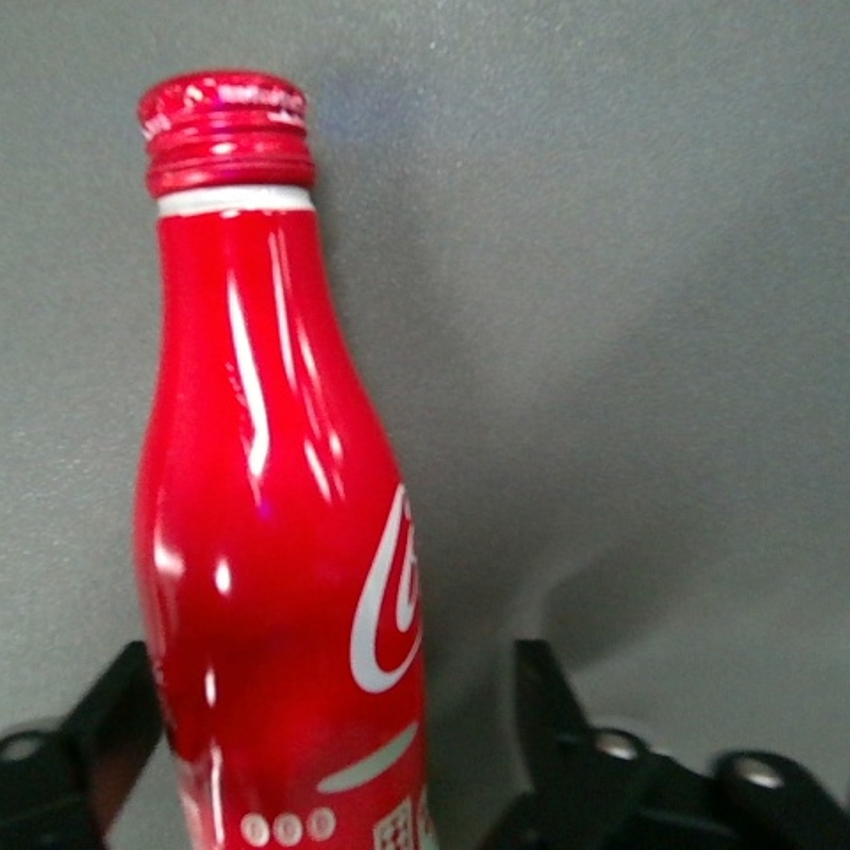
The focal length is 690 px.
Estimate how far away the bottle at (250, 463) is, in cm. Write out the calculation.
True span: about 4.2 cm
Edge pixels: (140, 471), (391, 455)
Apparent span = sqrt((391 - 140)^2 + (471 - 455)^2) = 252 px
Depth = focal length * true span / apparent span = 690 * 4.2 / 252 = 11.5 cm
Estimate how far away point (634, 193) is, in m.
0.132
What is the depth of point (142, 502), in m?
0.114
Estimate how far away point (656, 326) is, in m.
0.137
